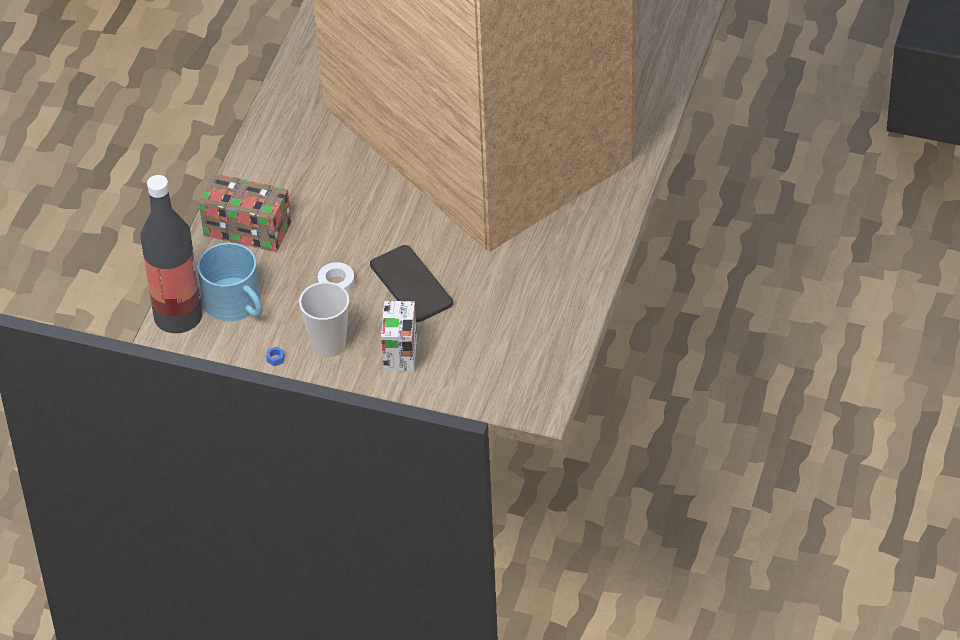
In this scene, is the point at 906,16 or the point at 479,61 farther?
the point at 906,16

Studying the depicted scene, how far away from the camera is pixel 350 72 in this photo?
5.066m

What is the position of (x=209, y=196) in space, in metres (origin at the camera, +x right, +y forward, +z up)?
(-0.425, 4.987, 0.194)

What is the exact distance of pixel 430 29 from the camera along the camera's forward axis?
4.755 metres

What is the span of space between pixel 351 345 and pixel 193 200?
1193 mm

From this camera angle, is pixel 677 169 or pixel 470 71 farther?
pixel 677 169

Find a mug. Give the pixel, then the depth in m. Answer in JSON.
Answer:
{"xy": [229, 282], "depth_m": 4.967}

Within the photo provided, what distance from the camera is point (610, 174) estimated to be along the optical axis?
509.3cm

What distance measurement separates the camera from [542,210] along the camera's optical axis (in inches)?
197.86

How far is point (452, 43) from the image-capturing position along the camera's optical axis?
4.719 m

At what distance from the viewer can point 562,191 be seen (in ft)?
16.505

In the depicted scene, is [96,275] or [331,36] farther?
[96,275]

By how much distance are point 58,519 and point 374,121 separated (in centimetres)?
88.6

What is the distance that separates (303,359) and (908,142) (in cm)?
164.5

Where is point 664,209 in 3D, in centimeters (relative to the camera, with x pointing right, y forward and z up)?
(34.6, 594.0, 20.7)

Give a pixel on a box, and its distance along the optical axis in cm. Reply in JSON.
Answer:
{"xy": [245, 212], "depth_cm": 496.3}

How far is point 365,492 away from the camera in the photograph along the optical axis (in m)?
4.338

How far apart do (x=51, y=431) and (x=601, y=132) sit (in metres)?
1.063

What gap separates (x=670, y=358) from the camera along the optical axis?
18.708 feet
